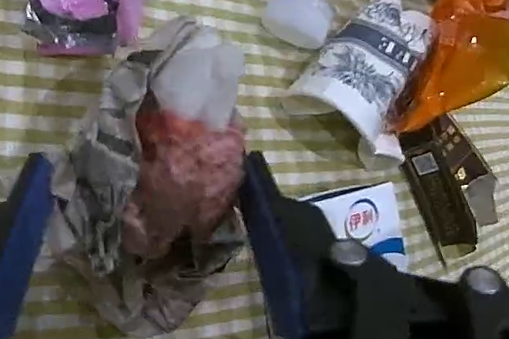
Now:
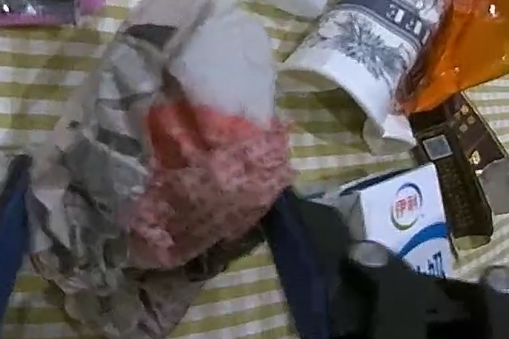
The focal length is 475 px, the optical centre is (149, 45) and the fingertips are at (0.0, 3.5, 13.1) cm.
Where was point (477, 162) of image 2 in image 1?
[463, 178]
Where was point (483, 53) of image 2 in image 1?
[466, 80]
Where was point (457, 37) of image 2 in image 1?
[441, 66]
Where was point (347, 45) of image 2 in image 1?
[344, 74]
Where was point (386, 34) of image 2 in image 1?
[378, 63]
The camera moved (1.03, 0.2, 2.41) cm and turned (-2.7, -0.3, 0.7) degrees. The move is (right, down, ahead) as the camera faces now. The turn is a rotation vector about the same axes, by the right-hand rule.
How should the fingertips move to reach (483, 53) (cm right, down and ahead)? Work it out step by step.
In image 1: (466, 80)
Lens distortion: too large to triangulate
Depth ≈ 15.0 cm
Right of the camera ≈ 12.9 cm
Down from the camera ≈ 0.3 cm
Offset = (right, down, depth) − fingertips = (12.9, 0.3, 15.0) − (0.0, 3.5, 13.1) = (12.9, -3.2, 1.9) cm
If I closed now, would that point be between the fingertips? no
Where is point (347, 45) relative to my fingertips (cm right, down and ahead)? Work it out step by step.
In image 1: (344, 74)
Lens distortion: too large to triangulate
Depth ≈ 16.7 cm
Right of the camera ≈ 7.4 cm
Down from the camera ≈ 0.0 cm
Offset = (right, down, depth) − fingertips = (7.4, 0.0, 16.7) − (0.0, 3.5, 13.1) = (7.4, -3.5, 3.6) cm
If I closed now, would that point be between the fingertips? no
